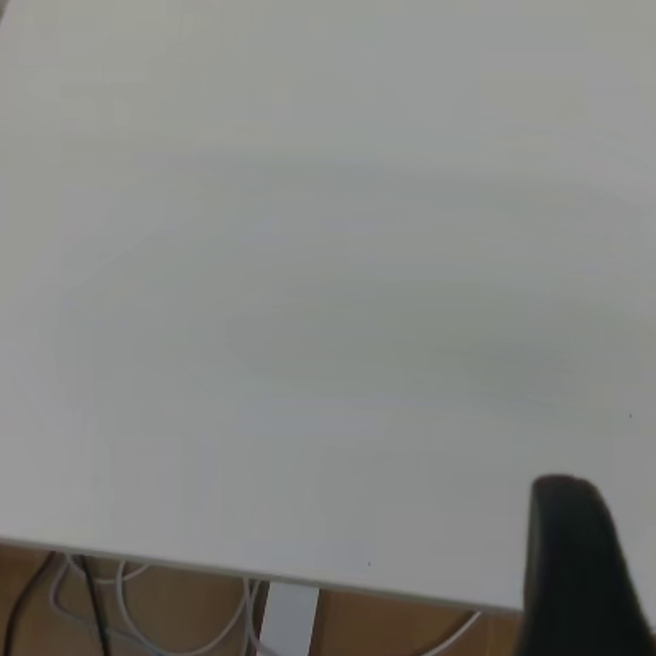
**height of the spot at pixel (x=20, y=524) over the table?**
It's 0.000 metres up.

